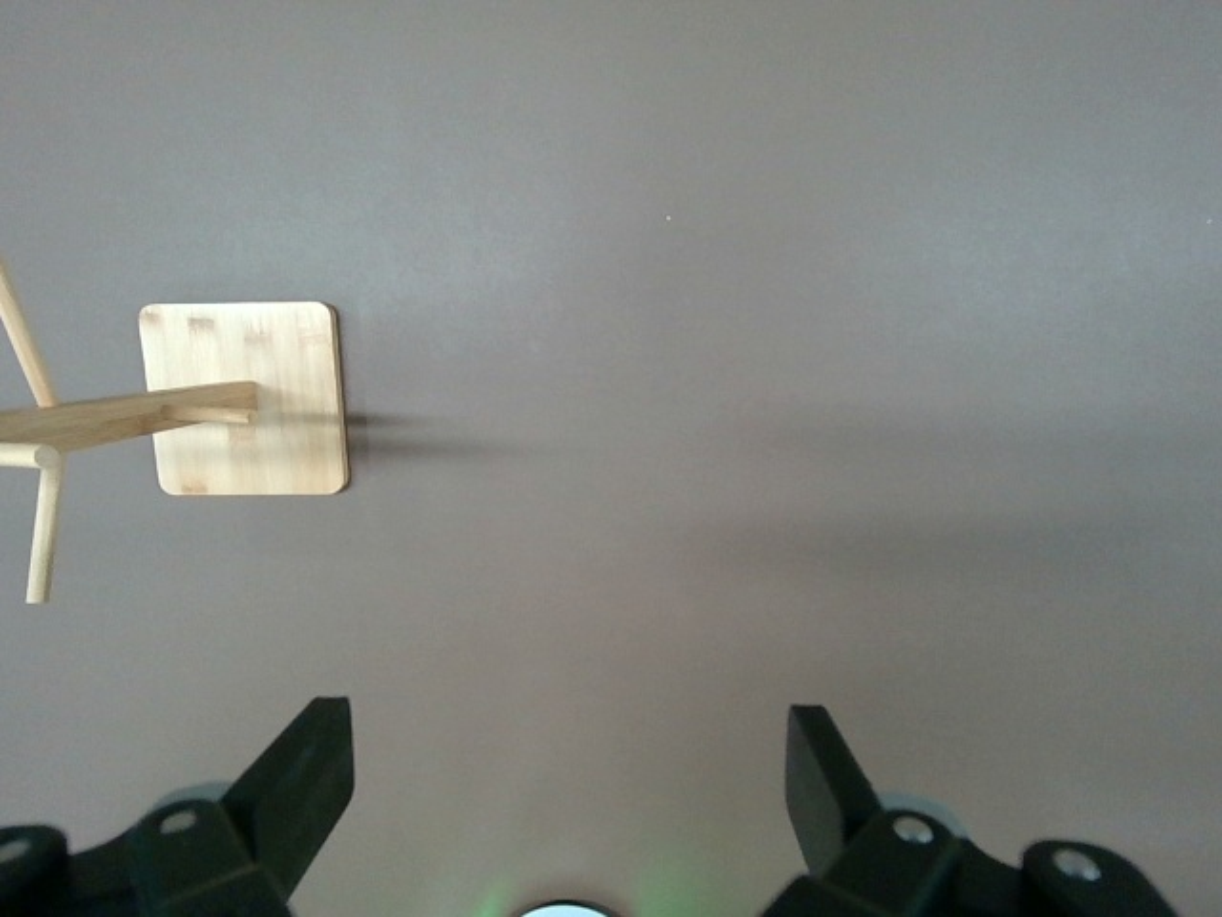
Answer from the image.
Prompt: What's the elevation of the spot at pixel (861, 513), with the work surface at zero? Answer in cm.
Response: approximately 0.0 cm

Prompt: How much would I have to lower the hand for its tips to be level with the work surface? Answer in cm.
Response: approximately 46.9 cm

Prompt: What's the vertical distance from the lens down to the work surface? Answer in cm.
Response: approximately 62.0 cm

